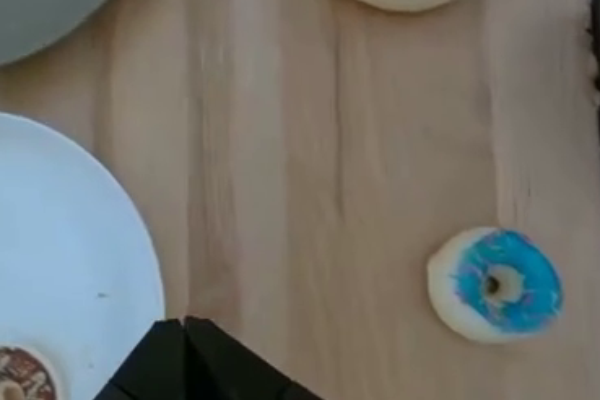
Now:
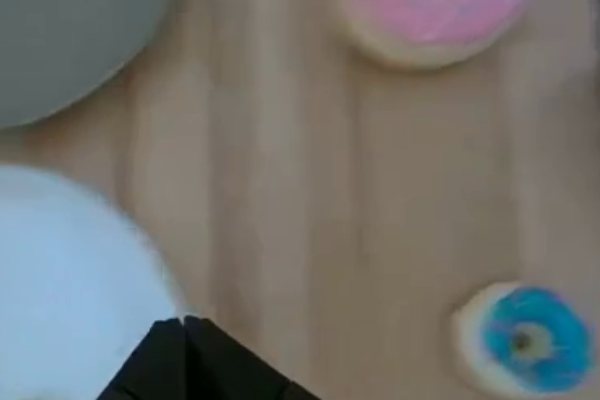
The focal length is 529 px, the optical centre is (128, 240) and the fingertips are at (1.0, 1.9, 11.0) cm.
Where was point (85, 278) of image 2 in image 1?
[62, 226]
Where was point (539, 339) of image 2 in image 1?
[511, 282]
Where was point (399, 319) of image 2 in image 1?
[375, 264]
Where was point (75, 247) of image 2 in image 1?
[52, 194]
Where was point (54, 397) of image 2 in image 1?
[31, 341]
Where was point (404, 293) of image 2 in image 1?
[381, 239]
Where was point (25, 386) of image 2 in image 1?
[1, 329]
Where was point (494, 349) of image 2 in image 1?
[467, 292]
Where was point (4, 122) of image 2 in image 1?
out of view
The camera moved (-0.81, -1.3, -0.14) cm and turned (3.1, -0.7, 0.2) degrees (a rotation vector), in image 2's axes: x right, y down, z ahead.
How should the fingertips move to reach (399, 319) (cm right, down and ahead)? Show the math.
In image 1: (375, 264)
Lens distortion: small
With the camera's turn undone = (375, 264) rotated by (-3.1, 0.7, -0.2) degrees = (384, 292)
Parallax in y = 292 - 319 = -27 px
Pixels from centre = 292 - 240 = 52 px
Depth = (focal length · move down - pixels from centre · move ahead) / parallax = (529 · (-1.3) - 52 · (-0.14)) / (-27) = (-687.7 - (-7.28)) / (-27) = -680.42 / (-27) = 25.2 cm
Right of the camera = (x - centre x) · depth / focal length = (399 - 128) · 25.2 / 529 = 12.9 cm
Down from the camera = (y - centre y) · depth / focal length = (319 - 240) · 25.2 / 529 = 3.8 cm
Offset = (right, down, depth) - fingertips = (12.9, 3.8, 25.2) - (1.0, 1.9, 11.0) = (11.9, 1.9, 14.2) cm
Between the fingers? no
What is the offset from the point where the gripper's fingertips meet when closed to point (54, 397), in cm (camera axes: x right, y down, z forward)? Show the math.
In image 1: (31, 341)
Lens distortion: small
With the camera's turn undone = (31, 341) rotated by (-3.1, 0.7, -0.2) degrees = (37, 371)
Parallax in y = 371 - 397 = -26 px
Pixels from centre = 371 - 240 = 131 px
Depth = (focal length · move down - pixels from centre · move ahead) / parallax = (529 · (-1.3) - 131 · (-0.14)) / (-26) = (-687.7 - (-18.34)) / (-26) = -669.36 / (-26) = 25.7 cm
Right of the camera = (x - centre x) · depth / focal length = (54 - 128) · 25.7 / 529 = -3.6 cm
Down from the camera = (y - centre y) · depth / focal length = (397 - 240) · 25.7 / 529 = 7.6 cm
Offset = (right, down, depth) - fingertips = (-3.6, 7.6, 25.7) - (1.0, 1.9, 11.0) = (-4.6, 5.7, 14.7) cm
Between the fingers? no
